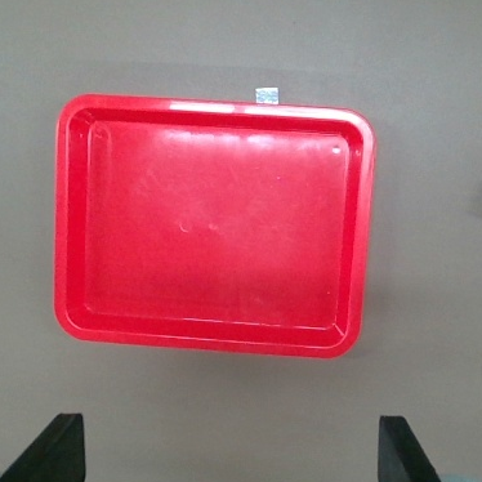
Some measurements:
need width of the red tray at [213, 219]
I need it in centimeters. 33.5 centimeters
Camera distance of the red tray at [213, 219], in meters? 0.566 meters
